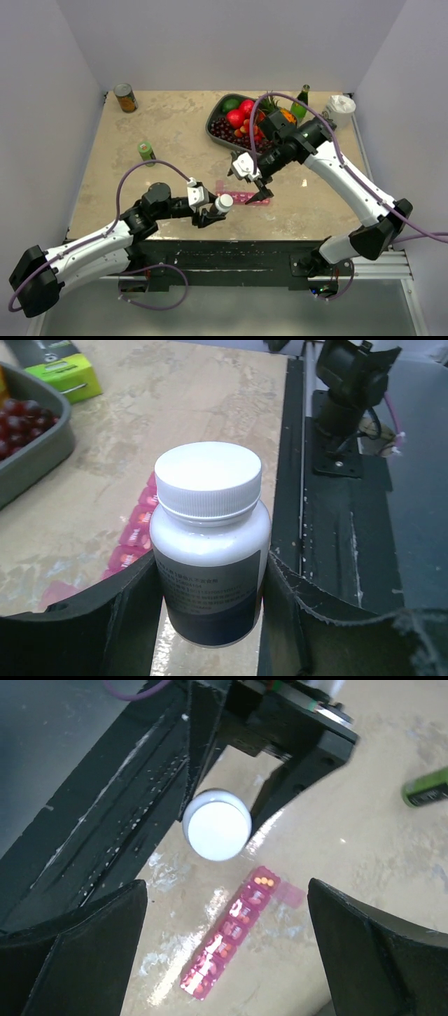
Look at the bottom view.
> would 9 cm of forward travel leave the gripper short of the white cap @ (217, 825)
True or false?
False
